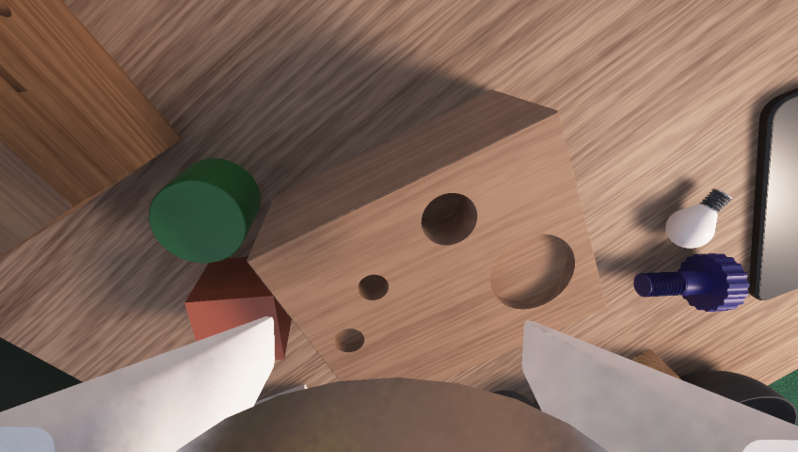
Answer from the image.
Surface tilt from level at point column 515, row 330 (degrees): 0
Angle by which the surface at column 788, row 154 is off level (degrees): 0
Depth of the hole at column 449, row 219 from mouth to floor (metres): 0.023
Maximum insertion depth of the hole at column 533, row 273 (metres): 0.007
